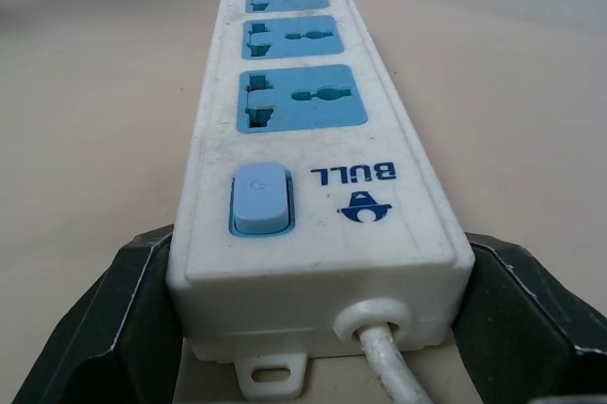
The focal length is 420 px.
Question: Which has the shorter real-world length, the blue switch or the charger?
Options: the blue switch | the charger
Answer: the blue switch

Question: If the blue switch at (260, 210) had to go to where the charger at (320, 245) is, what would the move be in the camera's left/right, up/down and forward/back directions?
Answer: Right by 1.1 centimetres / down by 0.6 centimetres / back by 0.2 centimetres

